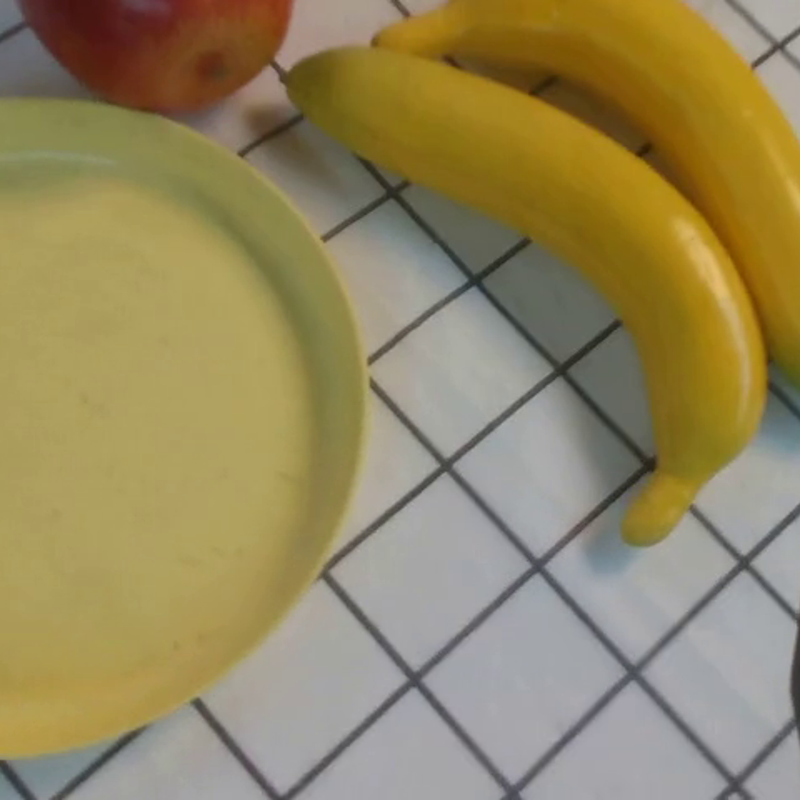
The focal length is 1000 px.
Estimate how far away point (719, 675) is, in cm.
28.5
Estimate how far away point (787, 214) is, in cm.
28.4
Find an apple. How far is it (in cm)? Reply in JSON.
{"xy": [162, 42], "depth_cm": 27.4}
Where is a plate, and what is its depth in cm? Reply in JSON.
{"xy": [134, 417], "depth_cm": 29.1}
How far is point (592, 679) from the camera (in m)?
0.282
